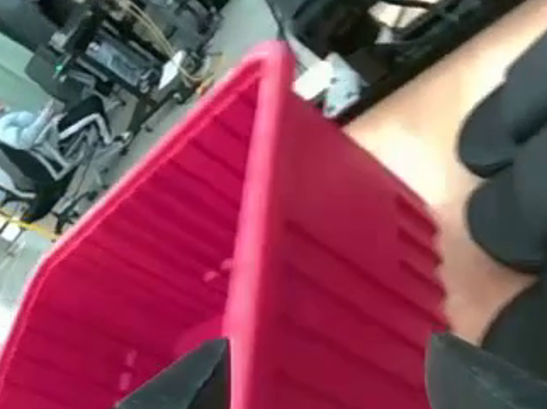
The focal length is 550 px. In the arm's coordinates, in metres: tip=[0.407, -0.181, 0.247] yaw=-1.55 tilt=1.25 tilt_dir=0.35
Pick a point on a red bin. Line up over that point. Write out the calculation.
Red bin: pixel (255, 243)
Spot straight below the gripper: below the image
Gap right in the image ≈ -0.091 m
Gap up in the image ≈ 0.143 m
Image right, in the arm's axes = (cos(yaw), sin(yaw)) = (cos(-1.55), sin(-1.55)) = (0.021, -1.000)
Image up, in the arm's axes = (-sin(yaw), cos(yaw)) = (1.000, 0.021)
Move = gap right × image right + gap up × image up = -0.091 × (0.021, -1.000) + 0.143 × (1.000, 0.021) = (0.141, 0.094) m
New position = tip + move = (0.407, -0.181) + (0.141, 0.094) = (0.548, -0.087) m
Length of the move = √(0.141² + 0.094²) = 0.169 m
Lined up before the move (within 0.02 m)? 0.169 ≥ 0.02, so no
